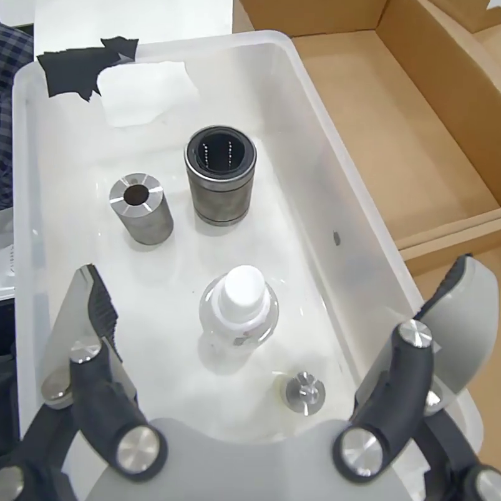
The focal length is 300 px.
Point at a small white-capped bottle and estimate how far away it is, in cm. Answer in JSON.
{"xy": [239, 311], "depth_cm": 11.3}
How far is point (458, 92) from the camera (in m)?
0.313
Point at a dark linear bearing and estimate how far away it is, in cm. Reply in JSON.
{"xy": [218, 175], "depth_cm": 20.5}
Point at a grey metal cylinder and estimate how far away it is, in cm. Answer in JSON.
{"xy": [140, 209], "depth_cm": 21.2}
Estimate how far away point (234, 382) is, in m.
0.217
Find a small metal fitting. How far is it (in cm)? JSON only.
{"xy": [302, 389], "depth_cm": 21.9}
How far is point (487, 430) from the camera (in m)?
0.217
